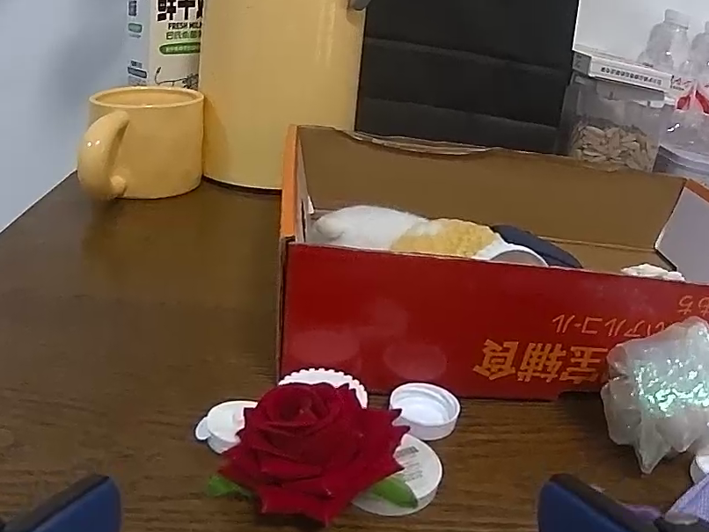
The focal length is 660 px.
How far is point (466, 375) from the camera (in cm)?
28.9
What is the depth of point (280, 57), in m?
0.491
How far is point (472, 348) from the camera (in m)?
0.281
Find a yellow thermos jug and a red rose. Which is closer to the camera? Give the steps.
Yellow thermos jug: at (286, 22), depth ≈ 47.8 cm
Red rose: at (312, 448), depth ≈ 21.0 cm
Depths: 21.0 < 47.8
Closer to the camera: red rose
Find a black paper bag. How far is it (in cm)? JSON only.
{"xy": [470, 3], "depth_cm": 59.9}
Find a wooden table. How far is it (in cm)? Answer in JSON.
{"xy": [124, 330], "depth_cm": 32.7}
